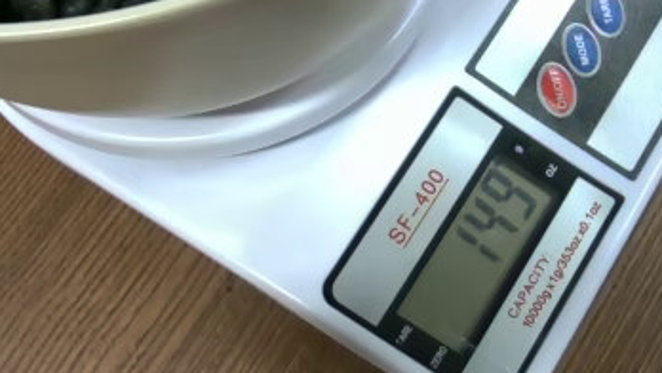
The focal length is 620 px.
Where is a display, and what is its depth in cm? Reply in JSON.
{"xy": [495, 221], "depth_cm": 16.4}
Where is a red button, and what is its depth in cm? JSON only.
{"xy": [556, 82], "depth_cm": 17.1}
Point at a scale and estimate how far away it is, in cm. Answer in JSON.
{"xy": [419, 189], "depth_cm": 16.3}
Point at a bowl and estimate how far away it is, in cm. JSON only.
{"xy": [187, 54], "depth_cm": 9.5}
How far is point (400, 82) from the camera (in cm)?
16.7
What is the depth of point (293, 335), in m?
0.177
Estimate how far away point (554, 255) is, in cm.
16.4
